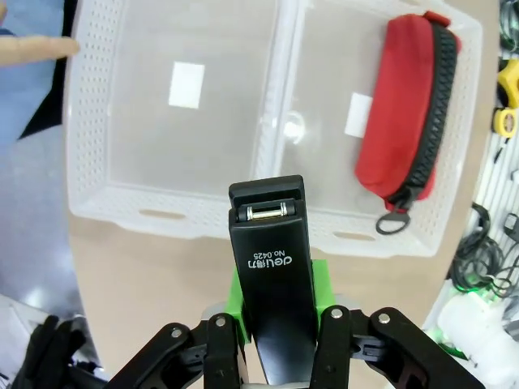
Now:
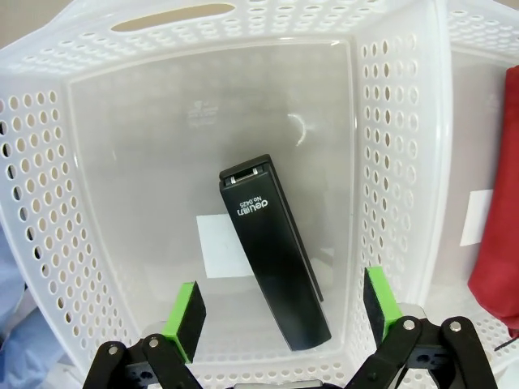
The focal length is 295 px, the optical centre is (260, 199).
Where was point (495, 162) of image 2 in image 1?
[376, 80]
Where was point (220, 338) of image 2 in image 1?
[162, 159]
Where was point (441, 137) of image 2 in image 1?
[295, 11]
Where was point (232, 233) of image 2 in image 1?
[191, 76]
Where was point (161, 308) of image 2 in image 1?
[132, 125]
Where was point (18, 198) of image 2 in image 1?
[91, 15]
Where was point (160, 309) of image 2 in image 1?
[131, 126]
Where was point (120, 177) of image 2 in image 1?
[141, 33]
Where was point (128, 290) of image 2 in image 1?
[116, 108]
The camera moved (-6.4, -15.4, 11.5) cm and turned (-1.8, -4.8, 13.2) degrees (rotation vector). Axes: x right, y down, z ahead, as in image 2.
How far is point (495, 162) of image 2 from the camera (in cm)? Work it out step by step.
Same point in image 1: (376, 80)
Lens distortion: too large to triangulate
Depth ≈ 18.3 cm
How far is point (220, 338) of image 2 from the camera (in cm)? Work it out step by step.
Same point in image 1: (162, 159)
Lens distortion: too large to triangulate
Depth ≈ 23.4 cm
